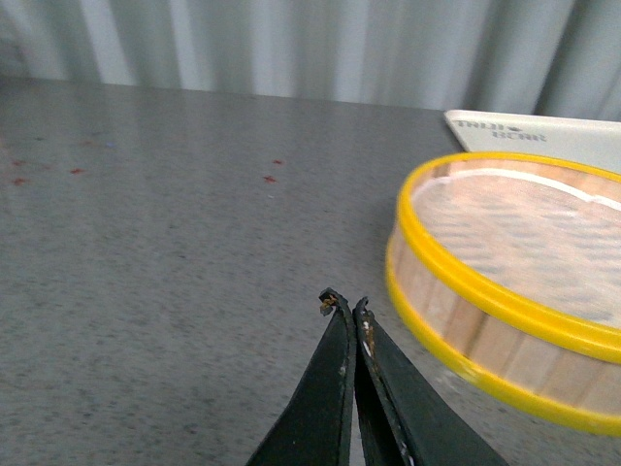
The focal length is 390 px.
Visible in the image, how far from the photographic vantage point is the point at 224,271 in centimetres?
29.3

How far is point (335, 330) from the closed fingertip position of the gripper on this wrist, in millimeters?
16

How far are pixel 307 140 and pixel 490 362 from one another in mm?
397

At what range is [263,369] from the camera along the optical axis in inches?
8.77

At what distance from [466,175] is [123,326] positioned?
0.970 feet

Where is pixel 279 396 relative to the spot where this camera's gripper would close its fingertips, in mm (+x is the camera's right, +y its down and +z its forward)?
(-25, 64, 107)

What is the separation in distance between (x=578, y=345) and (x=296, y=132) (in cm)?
45.6

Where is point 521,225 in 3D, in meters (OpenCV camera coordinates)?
(0.172, -0.011, 0.314)

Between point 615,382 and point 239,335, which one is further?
point 239,335

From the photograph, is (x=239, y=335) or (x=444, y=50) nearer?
(x=239, y=335)

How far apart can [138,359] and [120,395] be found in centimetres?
2.3

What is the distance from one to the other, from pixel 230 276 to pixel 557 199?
0.29 m

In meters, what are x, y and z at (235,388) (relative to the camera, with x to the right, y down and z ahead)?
(-0.041, 0.082, 0.211)

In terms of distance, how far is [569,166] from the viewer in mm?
330

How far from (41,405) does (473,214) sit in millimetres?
322

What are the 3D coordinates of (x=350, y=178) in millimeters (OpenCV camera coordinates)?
(46, -68, 437)

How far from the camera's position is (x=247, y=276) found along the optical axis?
290 millimetres

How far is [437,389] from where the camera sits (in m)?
0.22

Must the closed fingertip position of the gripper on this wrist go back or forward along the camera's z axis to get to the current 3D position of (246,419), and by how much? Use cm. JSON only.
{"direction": "forward", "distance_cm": 9.5}

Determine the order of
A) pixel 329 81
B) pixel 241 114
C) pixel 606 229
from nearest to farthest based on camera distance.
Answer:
pixel 606 229
pixel 241 114
pixel 329 81

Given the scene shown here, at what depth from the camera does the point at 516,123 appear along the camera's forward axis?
0.63 meters

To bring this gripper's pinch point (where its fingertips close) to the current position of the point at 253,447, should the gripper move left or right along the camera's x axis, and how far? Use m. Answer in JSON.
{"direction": "left", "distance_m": 0.036}

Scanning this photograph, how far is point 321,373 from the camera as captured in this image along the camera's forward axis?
73mm

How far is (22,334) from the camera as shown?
235 mm

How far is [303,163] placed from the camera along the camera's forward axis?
1.525 feet

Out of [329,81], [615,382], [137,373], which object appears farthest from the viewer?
[329,81]
